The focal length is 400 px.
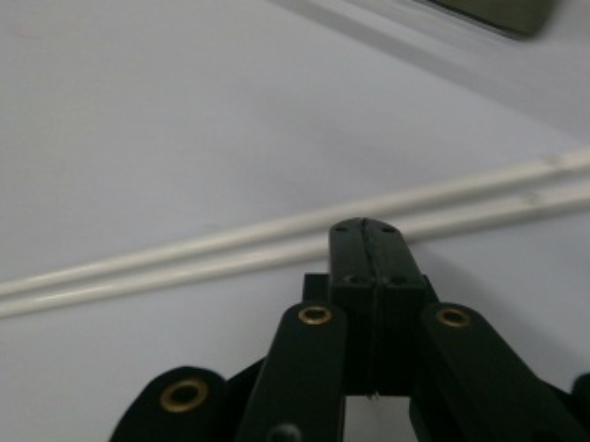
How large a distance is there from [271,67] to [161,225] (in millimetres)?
77

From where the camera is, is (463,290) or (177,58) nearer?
(463,290)

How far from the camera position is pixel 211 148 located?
0.498 feet

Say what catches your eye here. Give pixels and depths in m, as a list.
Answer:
- chopsticks (299,247): 0.132 m

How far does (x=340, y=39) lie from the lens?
0.537 ft

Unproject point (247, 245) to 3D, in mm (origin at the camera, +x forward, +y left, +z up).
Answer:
(135, 15, -8)

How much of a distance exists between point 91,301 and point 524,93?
0.552ft

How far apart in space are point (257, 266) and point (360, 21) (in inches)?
4.41

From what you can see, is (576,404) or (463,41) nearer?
(576,404)

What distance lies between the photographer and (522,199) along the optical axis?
127 mm

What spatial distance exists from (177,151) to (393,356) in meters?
0.115

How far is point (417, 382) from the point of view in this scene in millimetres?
68

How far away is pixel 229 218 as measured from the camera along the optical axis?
0.140 metres

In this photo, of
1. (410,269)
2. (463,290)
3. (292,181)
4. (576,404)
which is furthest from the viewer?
(292,181)

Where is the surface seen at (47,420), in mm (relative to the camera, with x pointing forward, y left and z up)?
(123, 73, -59)

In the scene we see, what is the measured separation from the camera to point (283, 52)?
16.5 cm

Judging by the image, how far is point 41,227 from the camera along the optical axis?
14.9 centimetres

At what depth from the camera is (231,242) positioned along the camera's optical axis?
0.136m
